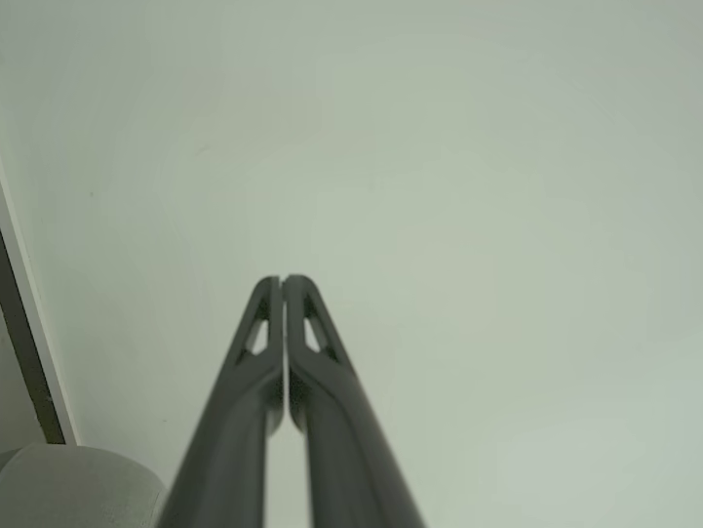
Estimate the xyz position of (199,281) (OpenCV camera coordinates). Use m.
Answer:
(-0.245, 0.029, 0.742)

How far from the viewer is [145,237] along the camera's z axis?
27.29 inches

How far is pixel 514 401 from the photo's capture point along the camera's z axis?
939 millimetres

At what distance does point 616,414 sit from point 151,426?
895mm

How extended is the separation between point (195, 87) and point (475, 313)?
0.56 metres

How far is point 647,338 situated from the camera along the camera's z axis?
889 millimetres

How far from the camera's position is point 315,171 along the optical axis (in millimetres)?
675

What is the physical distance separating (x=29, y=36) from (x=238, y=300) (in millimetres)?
477

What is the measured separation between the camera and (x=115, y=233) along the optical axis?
2.244ft

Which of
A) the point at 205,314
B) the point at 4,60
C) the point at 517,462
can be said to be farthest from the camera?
the point at 517,462

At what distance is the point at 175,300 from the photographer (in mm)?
755

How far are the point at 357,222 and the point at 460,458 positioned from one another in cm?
57.5

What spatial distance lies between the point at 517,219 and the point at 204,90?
489mm

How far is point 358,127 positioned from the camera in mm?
652

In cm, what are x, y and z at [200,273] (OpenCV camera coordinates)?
(-24.1, 1.6, 73.5)

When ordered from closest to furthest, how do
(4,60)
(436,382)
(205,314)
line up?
(4,60), (205,314), (436,382)

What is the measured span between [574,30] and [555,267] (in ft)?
1.14

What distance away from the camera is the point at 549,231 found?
2.513 feet

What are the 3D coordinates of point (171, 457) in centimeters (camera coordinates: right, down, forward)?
(-36.9, 40.0, 93.5)

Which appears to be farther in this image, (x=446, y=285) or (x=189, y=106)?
(x=446, y=285)

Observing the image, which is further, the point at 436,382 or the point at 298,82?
the point at 436,382

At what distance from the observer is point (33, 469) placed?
61.2cm

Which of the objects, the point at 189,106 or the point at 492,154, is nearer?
the point at 189,106
